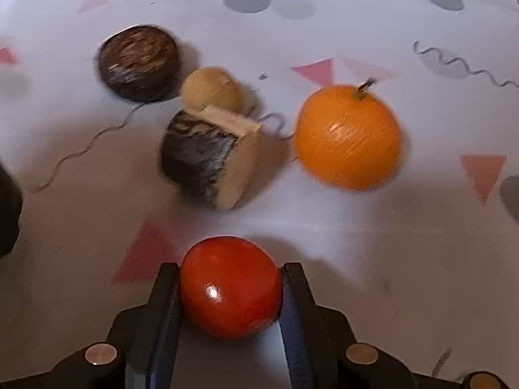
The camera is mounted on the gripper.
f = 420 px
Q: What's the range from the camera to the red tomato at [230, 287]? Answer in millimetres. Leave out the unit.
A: 104
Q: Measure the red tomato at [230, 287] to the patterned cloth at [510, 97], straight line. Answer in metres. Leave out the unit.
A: 0.184
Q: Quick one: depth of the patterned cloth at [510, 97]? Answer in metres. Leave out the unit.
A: 0.186
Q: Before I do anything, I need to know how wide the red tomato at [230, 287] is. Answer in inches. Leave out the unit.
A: 1.1
